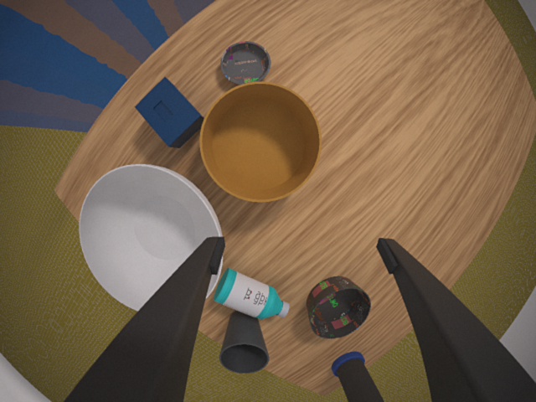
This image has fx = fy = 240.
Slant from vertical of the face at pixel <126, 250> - 48°
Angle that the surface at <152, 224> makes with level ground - 0°
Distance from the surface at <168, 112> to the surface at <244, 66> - 15cm
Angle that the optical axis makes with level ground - 78°
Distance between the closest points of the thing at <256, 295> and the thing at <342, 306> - 4cm
